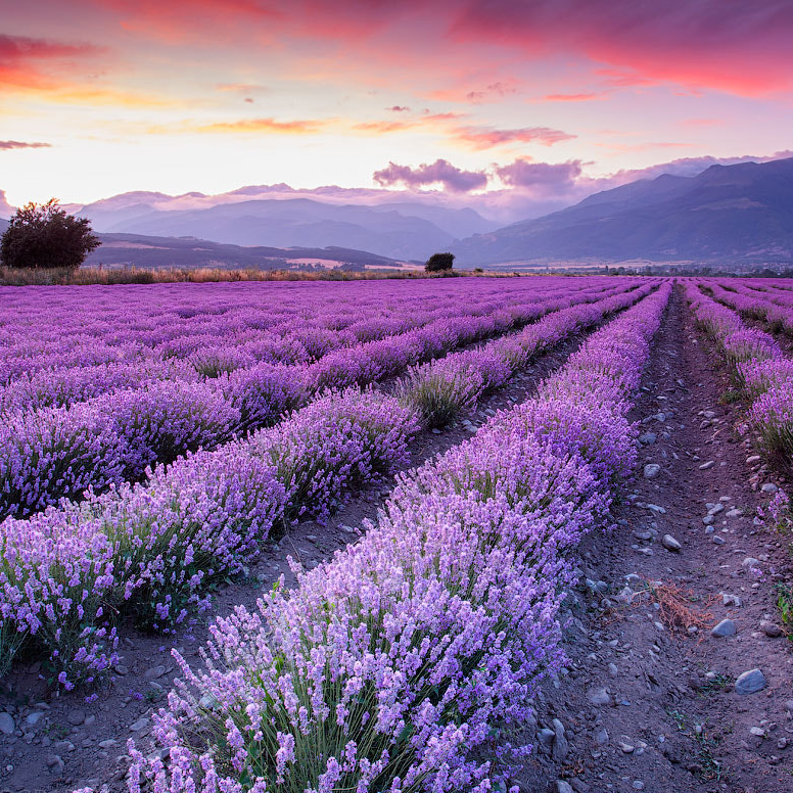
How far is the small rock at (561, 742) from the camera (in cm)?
208.4
